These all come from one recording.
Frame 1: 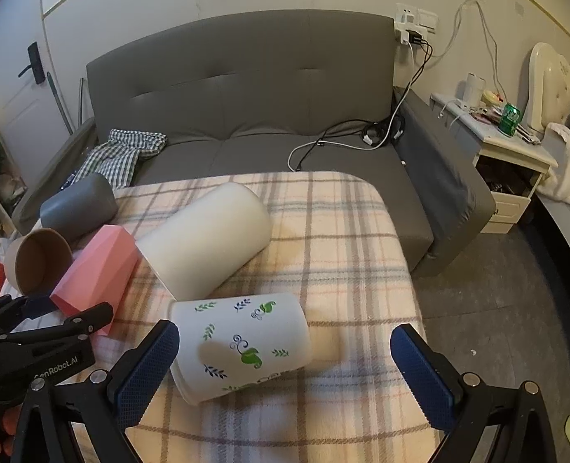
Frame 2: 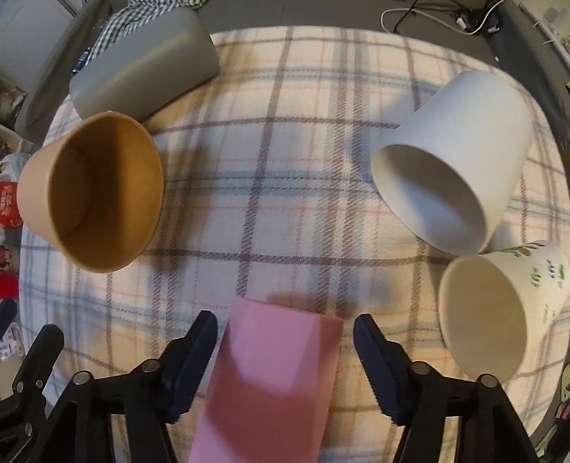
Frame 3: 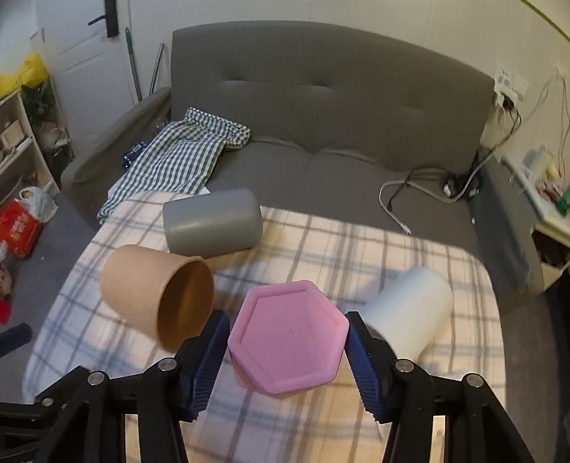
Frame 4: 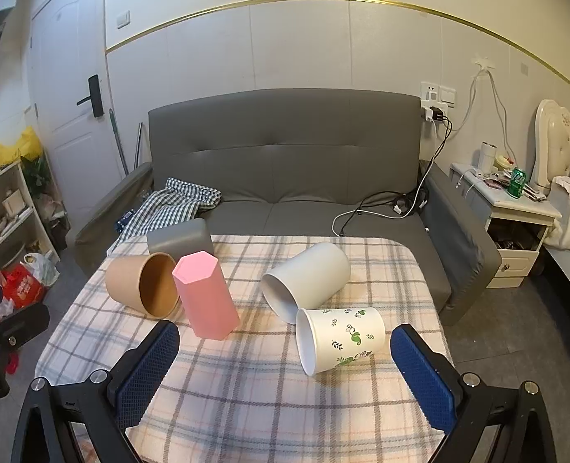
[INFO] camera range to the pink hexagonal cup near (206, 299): 25.0 cm
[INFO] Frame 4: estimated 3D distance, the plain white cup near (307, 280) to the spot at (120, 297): 25.1 cm
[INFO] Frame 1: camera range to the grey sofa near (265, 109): 77.0 cm
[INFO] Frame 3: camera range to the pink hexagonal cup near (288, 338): 9.5 cm
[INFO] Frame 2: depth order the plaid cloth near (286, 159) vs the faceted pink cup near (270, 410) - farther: the plaid cloth
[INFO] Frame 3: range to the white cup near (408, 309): 18.2 cm
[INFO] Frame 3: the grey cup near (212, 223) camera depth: 24.7 cm
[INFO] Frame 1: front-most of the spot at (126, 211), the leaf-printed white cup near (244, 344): the leaf-printed white cup near (244, 344)
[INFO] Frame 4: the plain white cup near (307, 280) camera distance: 27.8 cm
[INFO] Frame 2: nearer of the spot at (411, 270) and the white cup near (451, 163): the white cup near (451, 163)
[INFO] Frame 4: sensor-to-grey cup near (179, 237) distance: 36.9 cm
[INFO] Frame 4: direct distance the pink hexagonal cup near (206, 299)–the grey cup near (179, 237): 15.7 cm
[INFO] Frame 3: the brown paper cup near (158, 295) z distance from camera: 16.3 cm
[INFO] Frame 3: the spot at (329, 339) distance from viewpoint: 9.6 cm
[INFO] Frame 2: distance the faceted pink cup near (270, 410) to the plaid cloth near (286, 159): 13.8 cm
